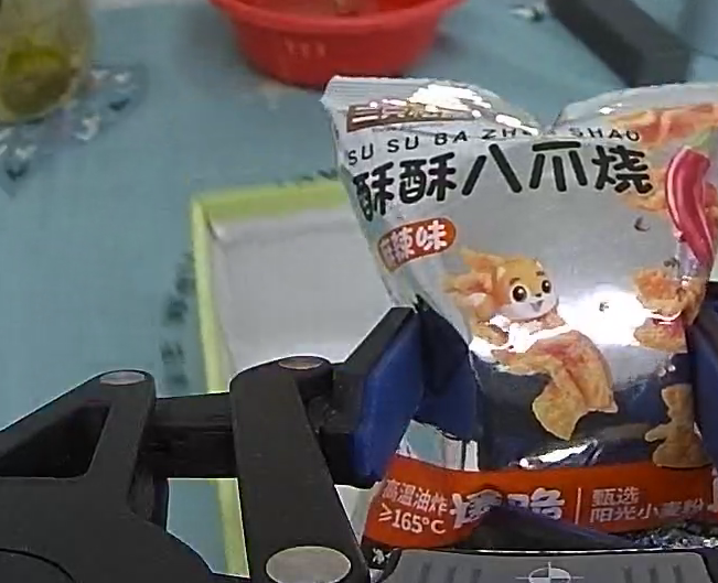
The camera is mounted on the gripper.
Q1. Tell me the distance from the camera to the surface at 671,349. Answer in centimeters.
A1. 12.7cm

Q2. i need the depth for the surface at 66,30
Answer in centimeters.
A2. 48.8cm

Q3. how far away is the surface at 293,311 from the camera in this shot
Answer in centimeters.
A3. 33.9cm

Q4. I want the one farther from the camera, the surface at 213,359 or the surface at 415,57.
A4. the surface at 415,57

